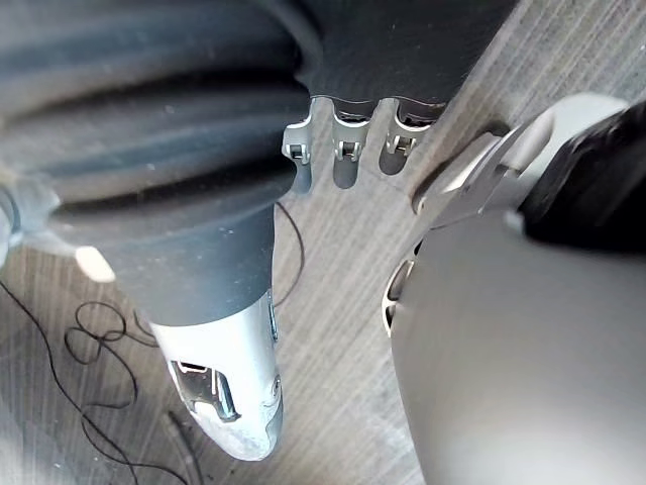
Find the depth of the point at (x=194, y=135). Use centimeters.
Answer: Estimated at 4.5 cm.
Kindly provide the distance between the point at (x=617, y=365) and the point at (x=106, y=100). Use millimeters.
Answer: My estimate is 149 mm.
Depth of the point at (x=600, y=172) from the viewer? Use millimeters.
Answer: 148 mm from the camera.
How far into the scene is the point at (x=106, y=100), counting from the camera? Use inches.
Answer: I'd estimate 1.5 in.
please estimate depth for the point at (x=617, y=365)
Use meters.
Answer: 0.098 m.
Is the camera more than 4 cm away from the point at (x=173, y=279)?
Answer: Yes.
